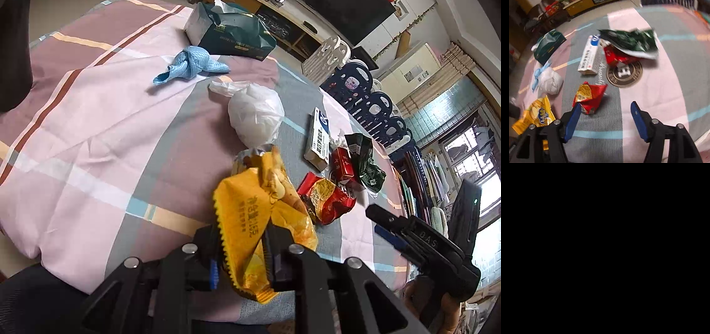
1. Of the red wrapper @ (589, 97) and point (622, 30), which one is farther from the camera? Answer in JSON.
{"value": "point (622, 30)"}
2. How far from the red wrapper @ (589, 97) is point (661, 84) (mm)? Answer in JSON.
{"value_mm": 138}
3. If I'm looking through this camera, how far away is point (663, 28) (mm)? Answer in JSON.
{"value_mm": 223}
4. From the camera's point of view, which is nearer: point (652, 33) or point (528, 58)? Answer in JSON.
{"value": "point (652, 33)"}
